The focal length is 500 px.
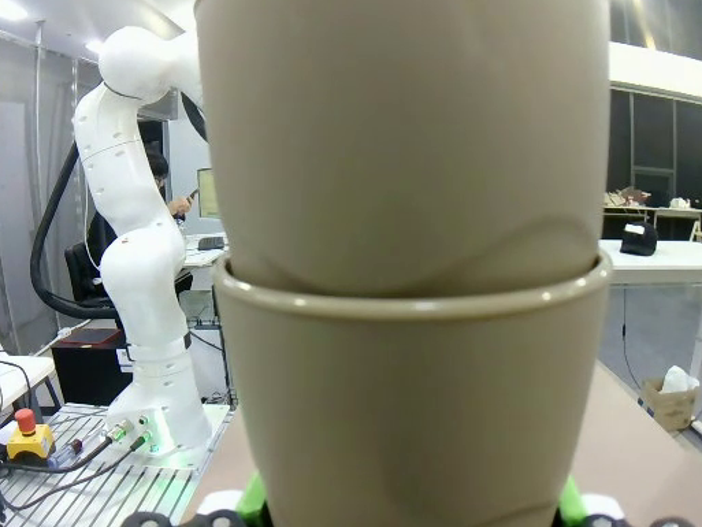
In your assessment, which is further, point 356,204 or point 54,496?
point 54,496

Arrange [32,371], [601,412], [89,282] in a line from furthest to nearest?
[89,282] → [32,371] → [601,412]

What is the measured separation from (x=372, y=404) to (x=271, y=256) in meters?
0.027

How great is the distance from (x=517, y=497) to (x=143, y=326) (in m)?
0.773

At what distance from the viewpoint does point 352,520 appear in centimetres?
7.7

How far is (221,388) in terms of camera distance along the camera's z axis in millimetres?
2463

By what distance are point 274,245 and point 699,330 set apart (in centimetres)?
255.6

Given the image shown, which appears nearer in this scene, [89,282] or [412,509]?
[412,509]

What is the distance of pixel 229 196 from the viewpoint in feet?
0.254

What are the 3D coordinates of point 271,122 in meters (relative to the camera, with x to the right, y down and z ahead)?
(-0.011, -0.020, 0.067)

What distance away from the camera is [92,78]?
13.826 feet

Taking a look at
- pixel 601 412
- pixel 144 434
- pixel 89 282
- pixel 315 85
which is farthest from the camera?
pixel 89 282

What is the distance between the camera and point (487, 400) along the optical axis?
2.64 inches

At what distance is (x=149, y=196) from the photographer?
2.399 feet

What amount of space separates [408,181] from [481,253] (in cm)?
1.4

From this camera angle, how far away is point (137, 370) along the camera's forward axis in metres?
0.798

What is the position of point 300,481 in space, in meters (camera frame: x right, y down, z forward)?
(-0.009, 0.038, 0.080)

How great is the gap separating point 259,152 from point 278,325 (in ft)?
0.087

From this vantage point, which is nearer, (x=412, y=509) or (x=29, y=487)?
(x=412, y=509)

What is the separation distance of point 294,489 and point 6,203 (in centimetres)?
410.2

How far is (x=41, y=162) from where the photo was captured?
3.594 meters

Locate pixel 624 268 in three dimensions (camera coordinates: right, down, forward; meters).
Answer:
(0.985, 0.007, 1.580)

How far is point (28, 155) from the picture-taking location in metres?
3.371
